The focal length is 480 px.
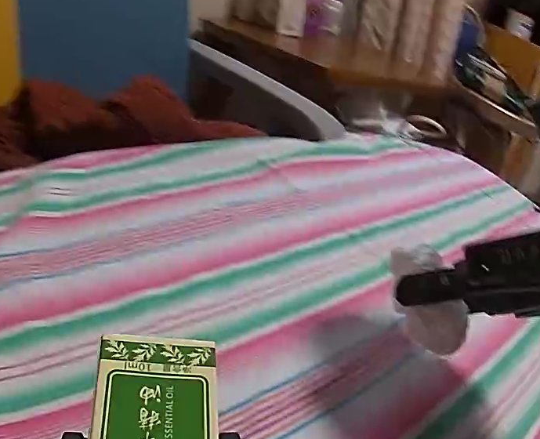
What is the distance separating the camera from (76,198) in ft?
1.30

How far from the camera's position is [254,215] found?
0.44 m

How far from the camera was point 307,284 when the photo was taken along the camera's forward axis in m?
0.37

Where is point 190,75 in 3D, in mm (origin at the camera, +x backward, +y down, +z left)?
(-1040, -325, 161)

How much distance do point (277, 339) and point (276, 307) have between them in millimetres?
32

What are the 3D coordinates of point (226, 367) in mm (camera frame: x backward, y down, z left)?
(-280, 89, 25)

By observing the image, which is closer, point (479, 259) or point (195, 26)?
point (479, 259)

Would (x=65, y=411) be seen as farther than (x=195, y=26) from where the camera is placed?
No

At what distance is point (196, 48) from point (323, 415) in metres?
0.94

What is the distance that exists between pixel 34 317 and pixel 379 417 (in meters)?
0.23

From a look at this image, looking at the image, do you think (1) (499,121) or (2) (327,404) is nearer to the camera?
(2) (327,404)

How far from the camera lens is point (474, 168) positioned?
0.75 m

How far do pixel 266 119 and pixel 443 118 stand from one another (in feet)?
3.81

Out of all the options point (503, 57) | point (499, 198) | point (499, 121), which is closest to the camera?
point (499, 198)

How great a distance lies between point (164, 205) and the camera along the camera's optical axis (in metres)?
0.42

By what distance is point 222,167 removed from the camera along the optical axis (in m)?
0.50

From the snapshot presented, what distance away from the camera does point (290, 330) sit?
0.32 m

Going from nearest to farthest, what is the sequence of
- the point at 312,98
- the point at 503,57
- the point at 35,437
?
1. the point at 35,437
2. the point at 312,98
3. the point at 503,57

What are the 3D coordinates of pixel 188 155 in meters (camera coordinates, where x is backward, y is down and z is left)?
(-0.501, -0.068, 0.083)

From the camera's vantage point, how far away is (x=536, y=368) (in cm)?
35.8

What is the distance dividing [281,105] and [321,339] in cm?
57.2

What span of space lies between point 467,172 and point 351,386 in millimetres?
540

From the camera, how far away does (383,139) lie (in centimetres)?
71.4
